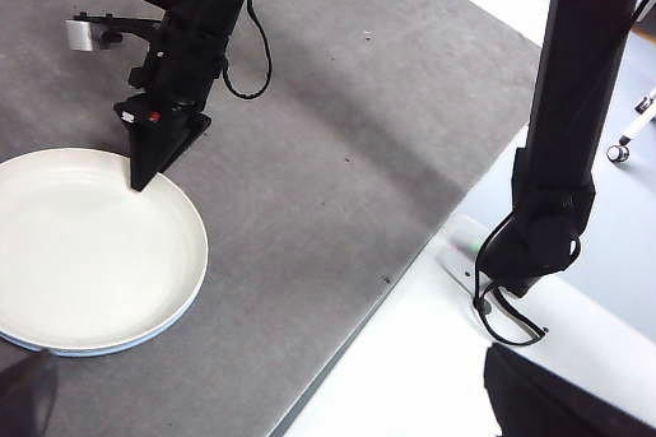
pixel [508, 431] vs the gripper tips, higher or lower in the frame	lower
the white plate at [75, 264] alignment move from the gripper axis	16.8 cm to the left, 13.3 cm down
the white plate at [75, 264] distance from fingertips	40.4 cm
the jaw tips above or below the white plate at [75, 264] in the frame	below
